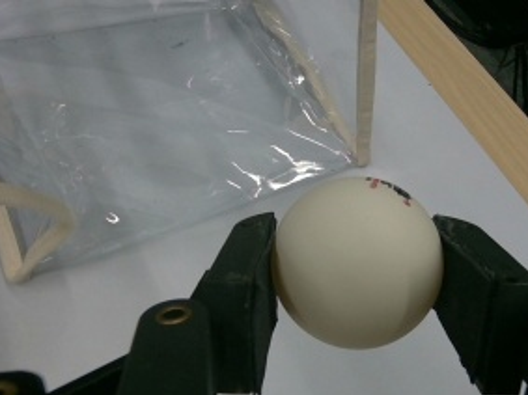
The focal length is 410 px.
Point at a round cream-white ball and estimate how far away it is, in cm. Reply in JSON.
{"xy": [357, 261], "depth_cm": 7.8}
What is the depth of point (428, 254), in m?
0.08
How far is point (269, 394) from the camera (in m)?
0.23
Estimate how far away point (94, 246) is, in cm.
25.2
